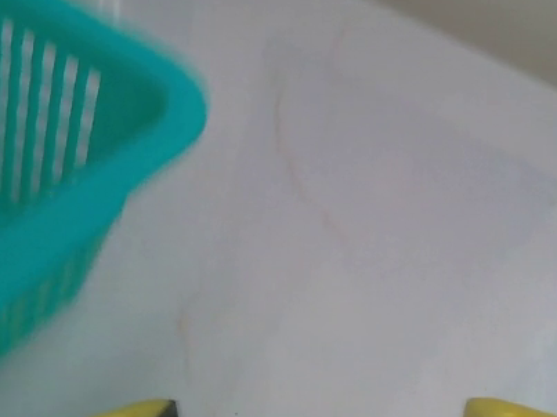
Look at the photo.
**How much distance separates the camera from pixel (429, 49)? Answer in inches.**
Roughly 19.3 in from the viewpoint.

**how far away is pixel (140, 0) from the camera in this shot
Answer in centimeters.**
Depth: 42.5 cm.

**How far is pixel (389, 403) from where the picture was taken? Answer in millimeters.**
234 mm or so.

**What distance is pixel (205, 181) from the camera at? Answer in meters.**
It's about 0.304 m away.

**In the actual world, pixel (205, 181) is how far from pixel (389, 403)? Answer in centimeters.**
It's about 15.2 cm.

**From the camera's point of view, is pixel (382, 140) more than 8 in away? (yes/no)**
yes

